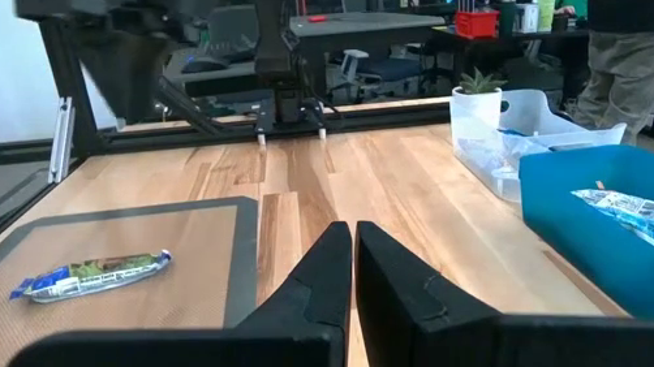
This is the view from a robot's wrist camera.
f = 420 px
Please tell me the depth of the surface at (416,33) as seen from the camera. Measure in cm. 115.8 cm
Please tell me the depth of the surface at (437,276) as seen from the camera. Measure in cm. 7.6 cm
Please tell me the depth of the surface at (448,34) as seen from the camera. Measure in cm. 260.6 cm
